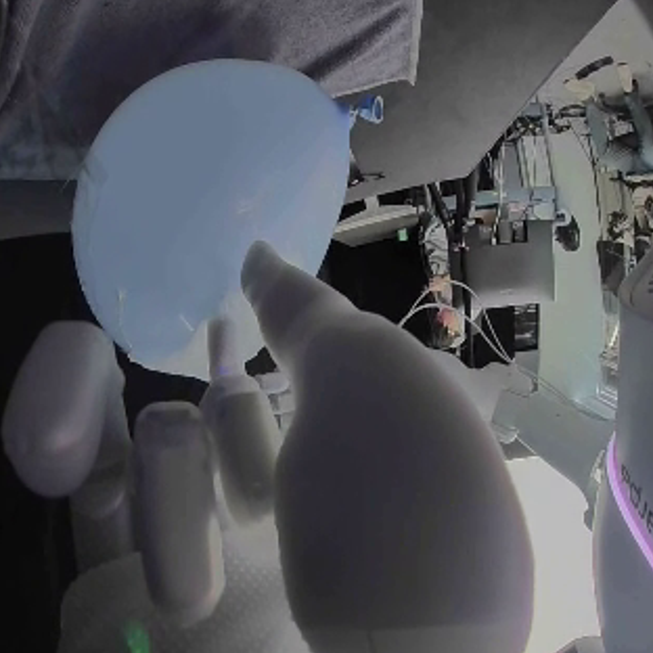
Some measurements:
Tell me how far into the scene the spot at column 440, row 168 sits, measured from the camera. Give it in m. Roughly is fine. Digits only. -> 0.54
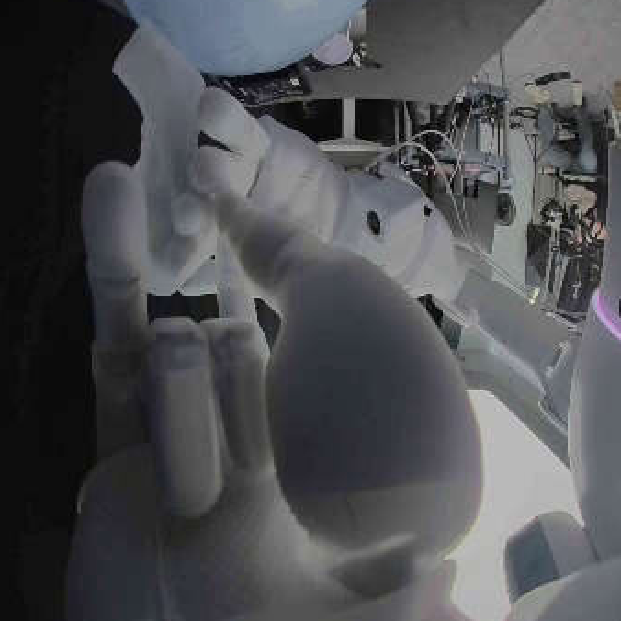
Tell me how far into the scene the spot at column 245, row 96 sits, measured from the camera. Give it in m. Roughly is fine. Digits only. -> 0.49
